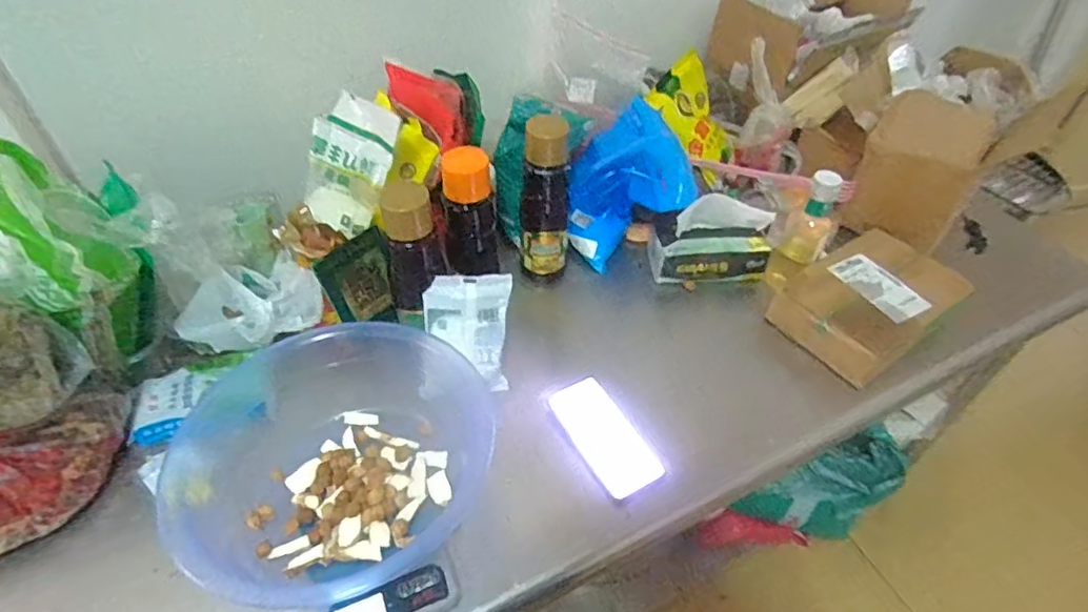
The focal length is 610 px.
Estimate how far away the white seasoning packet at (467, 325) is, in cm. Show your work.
Opposite edges: (495, 274), (495, 392)
Real span across the line of sight ≈ 15.0 cm
Span in the image = 392 - 274 = 118 px
Depth = focal length · real span / span in the image = 610 · 15.0 / 118 = 77.5 cm
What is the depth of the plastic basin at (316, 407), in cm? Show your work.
Opposite edges: (161, 463), (490, 463)
Real span across the line of sight ≈ 36.1 cm
Span in the image = 490 - 161 = 329 px
Depth = focal length · real span / span in the image = 610 · 36.1 / 329 = 66.9 cm
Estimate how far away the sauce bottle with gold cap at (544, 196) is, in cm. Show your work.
Opposite edges: (547, 113), (542, 280)
Real span across the line of sight ≈ 24.4 cm
Span in the image = √((547 - 542)² + (280 - 113)²) = 167 px
Depth = focal length · real span / span in the image = 610 · 24.4 / 167 = 89.1 cm
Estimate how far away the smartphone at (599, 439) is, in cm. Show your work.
Opposite edges: (569, 385), (643, 488)
Real span across the line of sight ≈ 16.0 cm
Span in the image = √((643 - 569)² + (488 - 385)²) = 127 px
Depth = focal length · real span / span in the image = 610 · 16.0 / 127 = 76.9 cm
